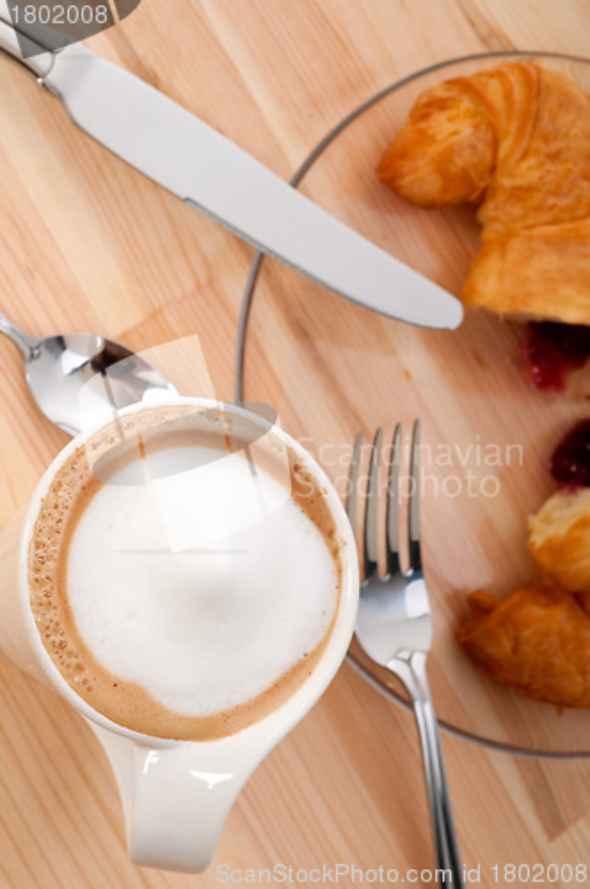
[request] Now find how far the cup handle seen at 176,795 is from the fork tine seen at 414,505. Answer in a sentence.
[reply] That's roughly 0.128 m.
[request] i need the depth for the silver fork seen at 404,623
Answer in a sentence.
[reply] It's roughly 0.443 m from the lens.
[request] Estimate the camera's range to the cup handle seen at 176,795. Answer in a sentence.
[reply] The cup handle seen at 176,795 sits about 0.359 m away.
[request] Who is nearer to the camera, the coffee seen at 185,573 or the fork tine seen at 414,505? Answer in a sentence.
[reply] It looks like the coffee is nearer.
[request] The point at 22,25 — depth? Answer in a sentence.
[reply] I'd estimate 0.414 m.
